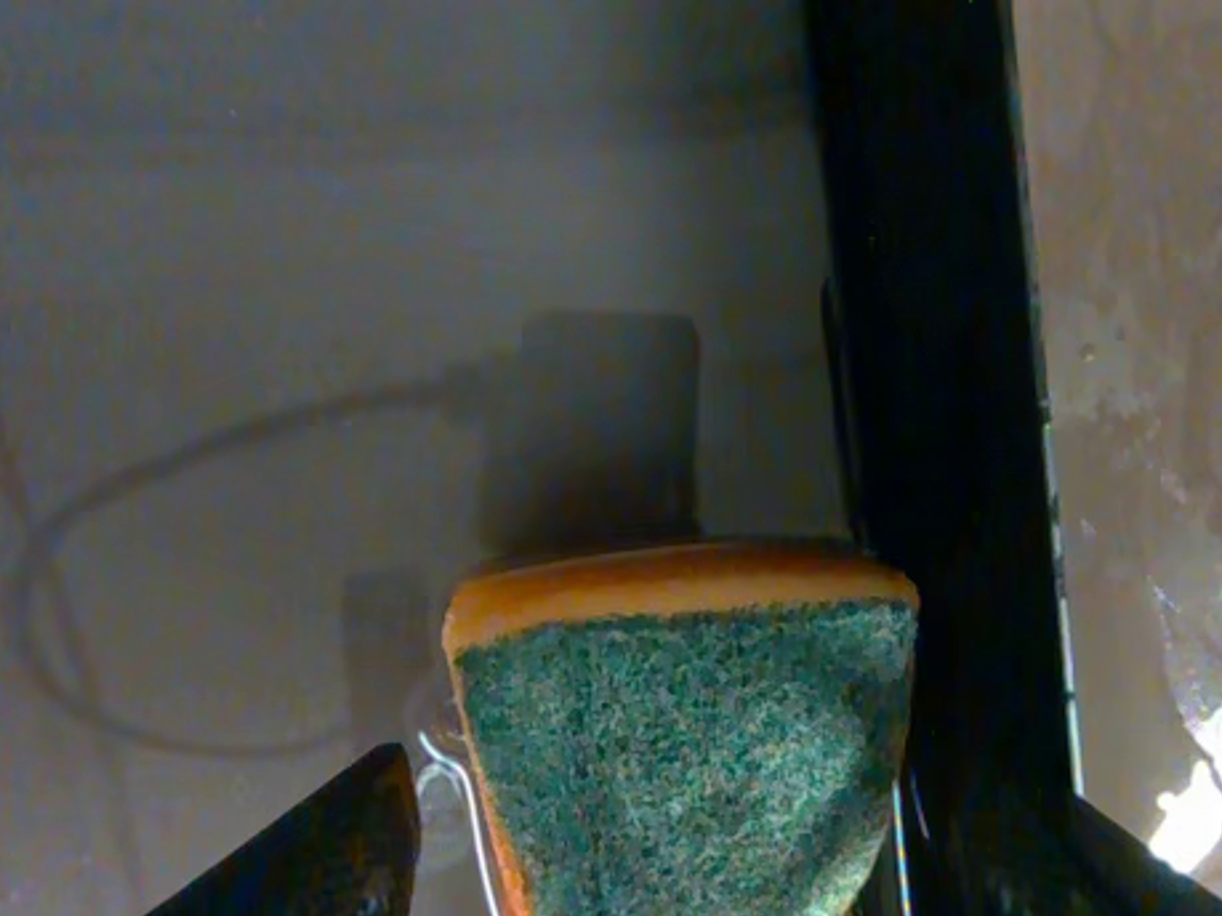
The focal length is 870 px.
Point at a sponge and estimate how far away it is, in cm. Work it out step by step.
Pixel: (682, 675)
Edges: (472, 749), (901, 749)
Size in pixels = 901 - 472 = 429 px
Real size ≈ 4.5 cm
Depth = focal length · real size / size in pixels = 870 · 4.5 / 429 = 9.1 cm
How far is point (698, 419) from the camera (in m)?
0.116
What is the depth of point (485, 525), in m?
0.114
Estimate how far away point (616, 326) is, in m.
0.114
